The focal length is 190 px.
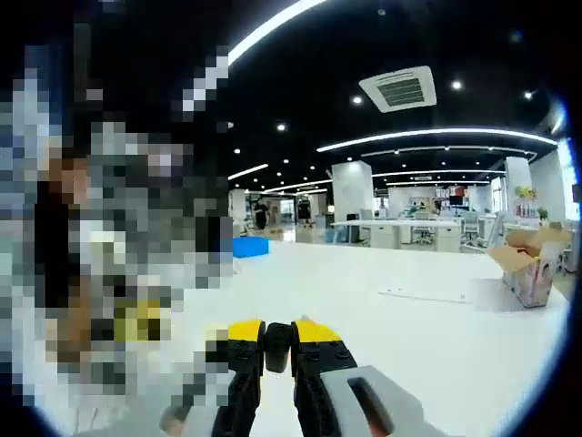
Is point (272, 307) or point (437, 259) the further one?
point (437, 259)

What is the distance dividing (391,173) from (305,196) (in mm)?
3318

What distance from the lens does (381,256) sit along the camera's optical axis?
86.0cm

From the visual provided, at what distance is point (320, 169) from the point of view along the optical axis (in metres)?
6.083

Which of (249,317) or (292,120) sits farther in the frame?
(292,120)

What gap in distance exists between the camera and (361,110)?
274.0 centimetres

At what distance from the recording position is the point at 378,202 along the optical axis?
20.462 ft

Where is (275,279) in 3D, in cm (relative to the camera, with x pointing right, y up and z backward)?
(-2.6, -18.1, -65.6)

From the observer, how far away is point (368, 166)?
582.3 cm

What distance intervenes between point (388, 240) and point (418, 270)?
2.570 m

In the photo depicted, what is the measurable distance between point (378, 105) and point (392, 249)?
7.660ft

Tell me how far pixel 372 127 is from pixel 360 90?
4.385 feet

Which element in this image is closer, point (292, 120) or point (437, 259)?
point (437, 259)

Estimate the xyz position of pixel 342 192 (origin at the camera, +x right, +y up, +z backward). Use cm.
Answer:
(187.8, 111.8, -574.9)

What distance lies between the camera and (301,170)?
5.909m

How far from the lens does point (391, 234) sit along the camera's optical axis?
2801 mm

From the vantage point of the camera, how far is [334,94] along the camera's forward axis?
2.378 m
